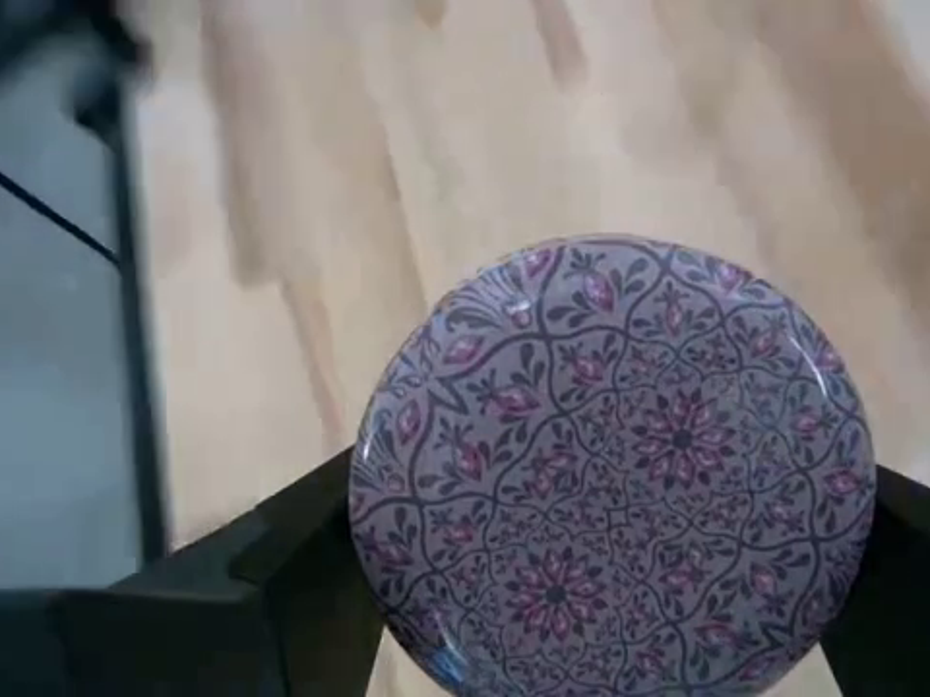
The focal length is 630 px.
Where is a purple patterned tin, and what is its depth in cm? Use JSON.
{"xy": [613, 481], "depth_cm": 7.2}
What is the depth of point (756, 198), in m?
0.189
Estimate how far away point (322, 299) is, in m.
0.243
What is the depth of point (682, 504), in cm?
7.2
